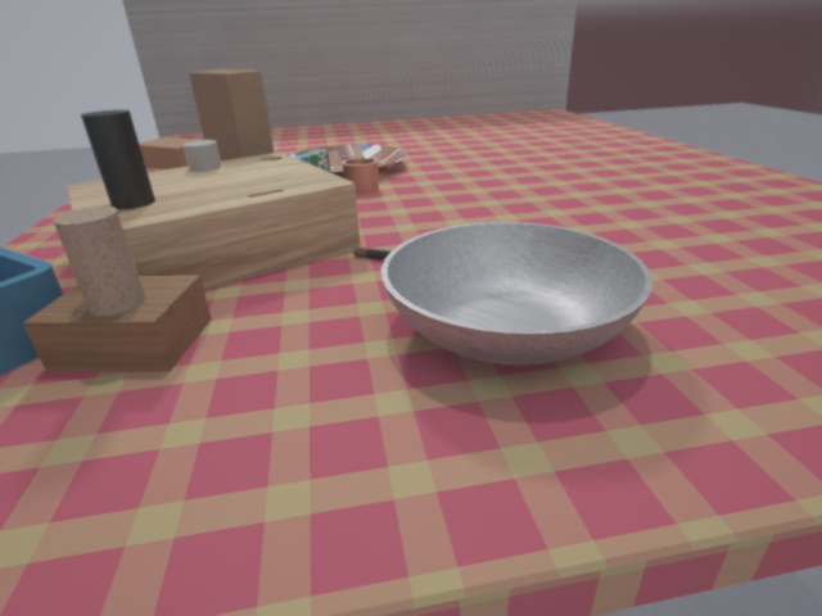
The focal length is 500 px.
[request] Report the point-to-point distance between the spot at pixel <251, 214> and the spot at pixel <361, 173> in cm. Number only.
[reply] 20.8
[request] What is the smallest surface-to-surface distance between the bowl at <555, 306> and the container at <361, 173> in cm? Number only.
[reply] 23.5
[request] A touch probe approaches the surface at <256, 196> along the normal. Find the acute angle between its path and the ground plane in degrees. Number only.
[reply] 88
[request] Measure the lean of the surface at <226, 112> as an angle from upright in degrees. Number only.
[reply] 1
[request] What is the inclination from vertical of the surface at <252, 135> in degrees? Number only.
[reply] 0
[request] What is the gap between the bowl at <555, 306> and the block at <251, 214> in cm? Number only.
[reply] 9.4
